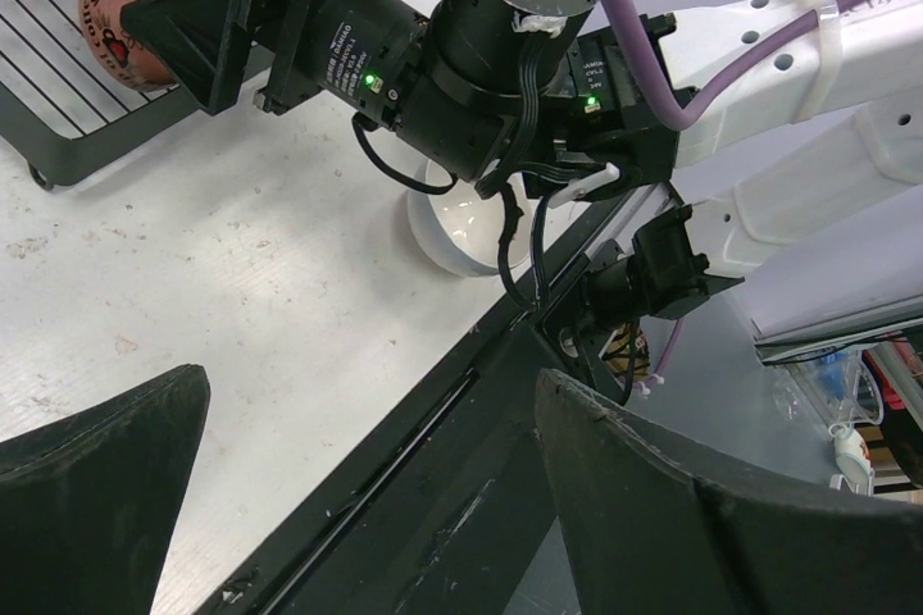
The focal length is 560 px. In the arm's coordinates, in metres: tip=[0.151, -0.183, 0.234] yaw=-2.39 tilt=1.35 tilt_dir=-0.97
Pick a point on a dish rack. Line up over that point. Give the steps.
Dish rack: pixel (54, 105)
Where the gripper would land: (173, 475)
Gap right in the image ≈ -0.112 m
Gap up in the image ≈ 0.223 m
Image right, in the arm's axes = (cos(yaw), sin(yaw)) = (cos(-2.39), sin(-2.39)) = (-0.731, -0.683)
Image up, in the arm's axes = (-sin(yaw), cos(yaw)) = (0.683, -0.731)
Move = gap right · image right + gap up · image up = -0.112 · (-0.731, -0.683) + 0.223 · (0.683, -0.731) = (0.234, -0.087) m
New position = tip + move = (0.151, -0.183) + (0.234, -0.087) = (0.385, -0.270) m
Distance to move = √(0.234² + (-0.087)²) = 0.250 m
Already lined up (within 0.02 m)? 0.250 ≥ 0.02, so no
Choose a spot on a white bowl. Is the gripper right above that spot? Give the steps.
White bowl: pixel (439, 224)
Where the gripper would land: (173, 475)
Gap right in the image ≈ 0.154 m
Gap up in the image ≈ 0.193 m
Image right, in the arm's axes = (cos(yaw), sin(yaw)) = (cos(-2.39), sin(-2.39)) = (-0.731, -0.683)
Image up, in the arm's axes = (-sin(yaw), cos(yaw)) = (0.683, -0.731)
Move = gap right · image right + gap up · image up = 0.154 · (-0.731, -0.683) + 0.193 · (0.683, -0.731) = (0.019, -0.246) m
New position = tip + move = (0.151, -0.183) + (0.019, -0.246) = (0.170, -0.429) m
Distance to move = √(0.019² + (-0.246)²) = 0.247 m
Lined up (within 0.02 m)? 0.247 ≥ 0.02, so no
